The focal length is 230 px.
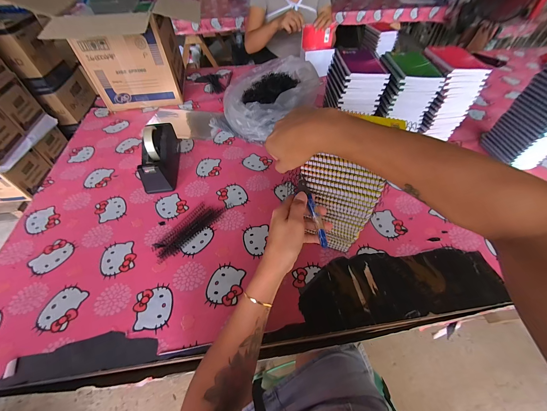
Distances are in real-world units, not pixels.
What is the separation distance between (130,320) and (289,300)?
0.307m

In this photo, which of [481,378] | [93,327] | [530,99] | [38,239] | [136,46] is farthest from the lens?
[481,378]

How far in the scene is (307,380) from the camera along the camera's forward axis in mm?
523

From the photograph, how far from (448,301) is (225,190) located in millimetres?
568

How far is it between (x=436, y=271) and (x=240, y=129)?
2.128 ft

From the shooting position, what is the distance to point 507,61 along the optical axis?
1.212 metres

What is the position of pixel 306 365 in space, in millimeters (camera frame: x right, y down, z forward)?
(79, 380, 551)

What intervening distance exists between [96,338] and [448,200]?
0.584 meters

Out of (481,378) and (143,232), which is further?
(481,378)

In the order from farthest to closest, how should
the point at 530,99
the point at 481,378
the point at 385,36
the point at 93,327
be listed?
the point at 481,378
the point at 385,36
the point at 530,99
the point at 93,327

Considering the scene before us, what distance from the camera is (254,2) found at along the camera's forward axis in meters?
1.128

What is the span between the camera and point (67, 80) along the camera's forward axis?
2068 millimetres

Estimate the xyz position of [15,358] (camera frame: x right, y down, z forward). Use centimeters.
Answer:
(-44.5, 26.4, 39.8)

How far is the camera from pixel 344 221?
0.437 meters

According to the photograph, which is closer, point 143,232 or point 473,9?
point 143,232

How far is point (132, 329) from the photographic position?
43.0 centimetres

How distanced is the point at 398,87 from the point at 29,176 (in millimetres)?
2348

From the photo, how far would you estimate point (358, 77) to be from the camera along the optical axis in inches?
18.33

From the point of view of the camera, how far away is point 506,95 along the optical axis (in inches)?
39.46

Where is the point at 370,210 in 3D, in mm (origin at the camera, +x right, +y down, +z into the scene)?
(166, 9, 395)

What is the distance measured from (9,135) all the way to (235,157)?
1.916 m

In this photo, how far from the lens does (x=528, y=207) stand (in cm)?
19.5

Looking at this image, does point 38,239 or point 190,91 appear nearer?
point 38,239
